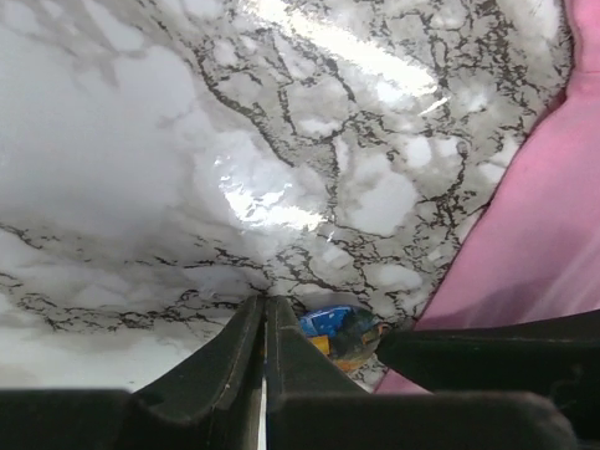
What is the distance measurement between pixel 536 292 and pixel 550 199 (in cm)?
4.6

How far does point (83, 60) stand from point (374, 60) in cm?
6.9

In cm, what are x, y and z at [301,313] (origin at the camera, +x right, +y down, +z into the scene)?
(0.0, 3.0, 16.1)

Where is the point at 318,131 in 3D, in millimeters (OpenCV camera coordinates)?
(5, -25, 130)

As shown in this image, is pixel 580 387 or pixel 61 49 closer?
pixel 61 49

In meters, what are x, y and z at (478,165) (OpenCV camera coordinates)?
(0.057, -0.019, 0.158)

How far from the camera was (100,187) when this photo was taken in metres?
0.115

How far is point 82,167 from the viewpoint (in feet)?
0.364

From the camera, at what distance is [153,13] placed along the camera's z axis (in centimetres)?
10.1

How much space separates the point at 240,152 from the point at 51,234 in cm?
5.0

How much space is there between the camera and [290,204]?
13.8 centimetres

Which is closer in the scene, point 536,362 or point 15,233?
point 15,233

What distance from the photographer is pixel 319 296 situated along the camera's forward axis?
16.0 cm

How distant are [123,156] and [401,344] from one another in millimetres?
116

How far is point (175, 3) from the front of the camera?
102mm

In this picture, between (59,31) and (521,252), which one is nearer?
(59,31)

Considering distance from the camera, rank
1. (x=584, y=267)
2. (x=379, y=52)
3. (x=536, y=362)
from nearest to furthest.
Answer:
(x=379, y=52)
(x=536, y=362)
(x=584, y=267)

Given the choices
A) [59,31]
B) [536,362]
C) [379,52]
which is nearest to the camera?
[59,31]

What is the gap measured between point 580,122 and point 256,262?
0.376 ft

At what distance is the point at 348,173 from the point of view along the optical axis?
0.460 feet

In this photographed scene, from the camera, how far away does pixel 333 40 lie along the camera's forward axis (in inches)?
4.69

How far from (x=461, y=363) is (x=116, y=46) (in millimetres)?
148

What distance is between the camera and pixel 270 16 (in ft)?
0.363
